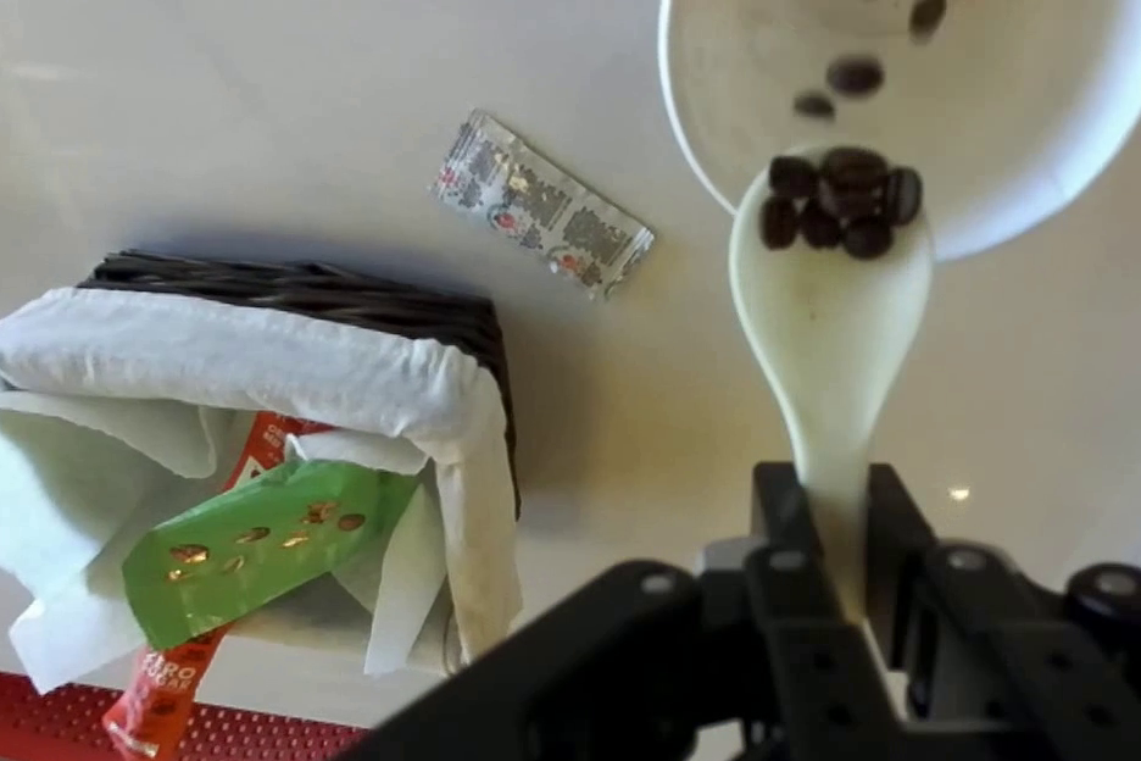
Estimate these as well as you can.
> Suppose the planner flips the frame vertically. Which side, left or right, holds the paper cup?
right
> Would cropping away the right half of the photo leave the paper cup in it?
no
